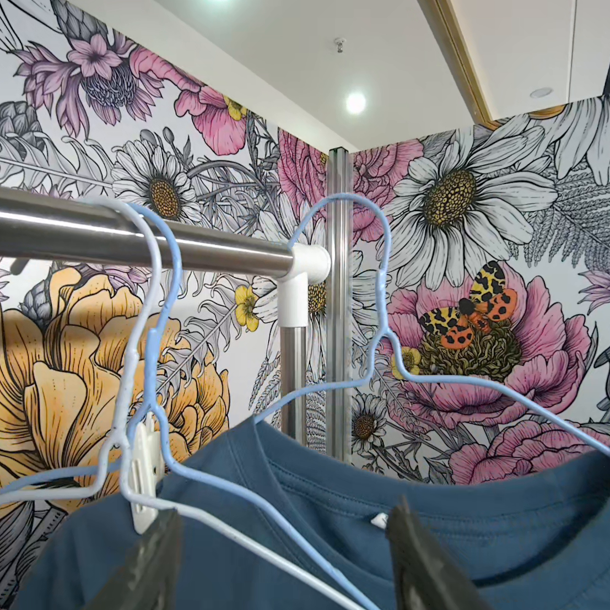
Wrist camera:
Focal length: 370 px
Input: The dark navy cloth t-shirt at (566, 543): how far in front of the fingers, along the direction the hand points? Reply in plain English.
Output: Looking down the gripper's axis, the fingertips are behind the dark navy cloth t-shirt at (566, 543) by 5.6 centimeters.
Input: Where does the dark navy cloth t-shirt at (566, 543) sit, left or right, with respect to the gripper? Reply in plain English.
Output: With the gripper as reference, the dark navy cloth t-shirt at (566, 543) sits to the right.
